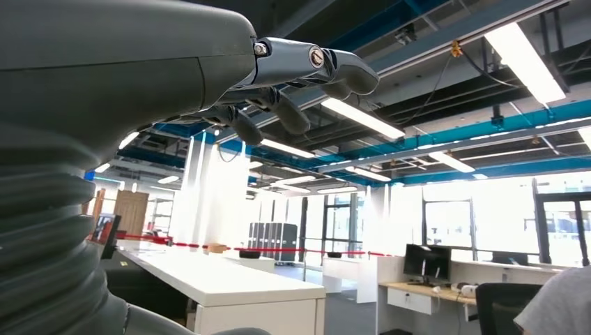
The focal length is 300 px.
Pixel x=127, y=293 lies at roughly 59.6 cm from the camera.
